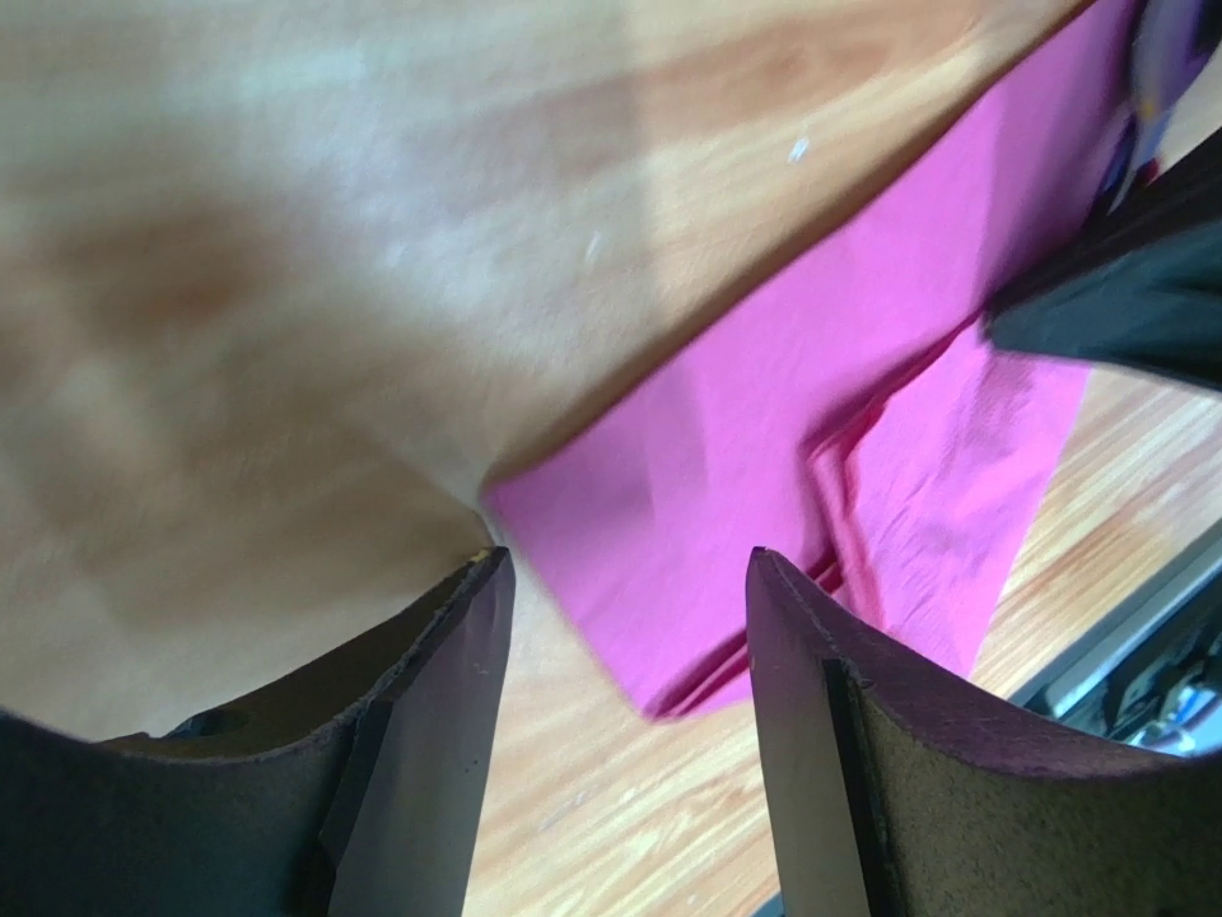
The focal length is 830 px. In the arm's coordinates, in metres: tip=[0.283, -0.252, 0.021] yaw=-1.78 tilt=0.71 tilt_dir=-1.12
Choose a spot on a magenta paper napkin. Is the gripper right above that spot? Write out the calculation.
Magenta paper napkin: pixel (840, 437)
Where the gripper would land: (575, 529)
Gap right in the picture ≈ 0.072 m
Gap up in the picture ≈ 0.002 m
Picture right, in the arm's axes = (cos(yaw), sin(yaw)) = (cos(-1.78), sin(-1.78)) = (-0.208, -0.978)
Picture up, in the arm's axes = (-sin(yaw), cos(yaw)) = (0.978, -0.208)
Move = gap right × picture right + gap up × picture up = 0.072 × (-0.208, -0.978) + 0.002 × (0.978, -0.208) = (-0.013, -0.071) m
Goal = tip + move = (0.283, -0.252) + (-0.013, -0.071) = (0.270, -0.323) m
Length of the move = √((-0.013)² + (-0.071)²) = 0.072 m
Lined up (within 0.02 m)? 0.072 ≥ 0.02, so no
